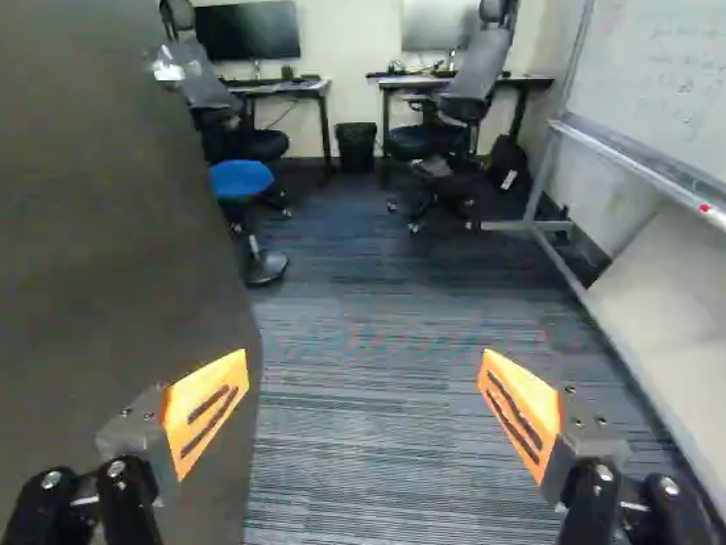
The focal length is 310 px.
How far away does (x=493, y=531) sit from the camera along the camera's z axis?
0.778m

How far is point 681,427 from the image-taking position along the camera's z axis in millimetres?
935

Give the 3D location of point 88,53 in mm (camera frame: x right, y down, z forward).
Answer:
(-404, -324, 457)

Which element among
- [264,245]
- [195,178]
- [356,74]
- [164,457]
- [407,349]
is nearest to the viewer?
[164,457]

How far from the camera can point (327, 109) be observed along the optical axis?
293.3 centimetres

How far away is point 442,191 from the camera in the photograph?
2410mm

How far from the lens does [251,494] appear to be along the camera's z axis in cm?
85.5

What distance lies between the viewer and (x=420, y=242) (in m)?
1.966

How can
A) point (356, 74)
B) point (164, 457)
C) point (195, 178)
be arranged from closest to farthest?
point (164, 457) < point (195, 178) < point (356, 74)

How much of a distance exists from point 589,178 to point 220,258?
1976 millimetres

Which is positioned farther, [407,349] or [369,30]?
[369,30]

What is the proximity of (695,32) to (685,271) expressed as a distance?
68.7 cm

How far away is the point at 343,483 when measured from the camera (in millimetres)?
876

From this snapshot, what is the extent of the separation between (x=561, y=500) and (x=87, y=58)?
27.82 inches

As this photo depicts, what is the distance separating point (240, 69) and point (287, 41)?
0.535 m

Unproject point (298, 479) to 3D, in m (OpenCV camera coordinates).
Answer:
(-0.191, 0.614, 0.886)

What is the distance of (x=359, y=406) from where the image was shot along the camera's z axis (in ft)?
3.540

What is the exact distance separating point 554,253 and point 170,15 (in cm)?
241.6

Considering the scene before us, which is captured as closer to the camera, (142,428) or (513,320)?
(142,428)

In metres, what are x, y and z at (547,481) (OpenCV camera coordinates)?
(0.070, 0.079, 0.115)

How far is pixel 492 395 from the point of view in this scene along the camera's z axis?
16.4 centimetres

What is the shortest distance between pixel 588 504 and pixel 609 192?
2008 millimetres

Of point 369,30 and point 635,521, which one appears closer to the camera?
point 635,521
